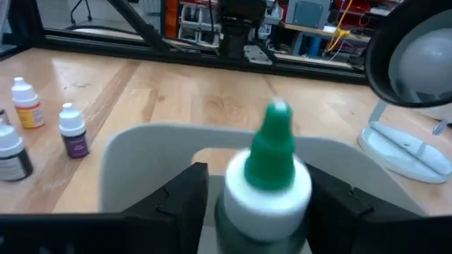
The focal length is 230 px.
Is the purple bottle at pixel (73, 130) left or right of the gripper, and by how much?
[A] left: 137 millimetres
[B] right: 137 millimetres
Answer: [A]
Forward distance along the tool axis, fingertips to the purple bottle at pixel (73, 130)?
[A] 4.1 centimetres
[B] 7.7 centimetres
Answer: [B]
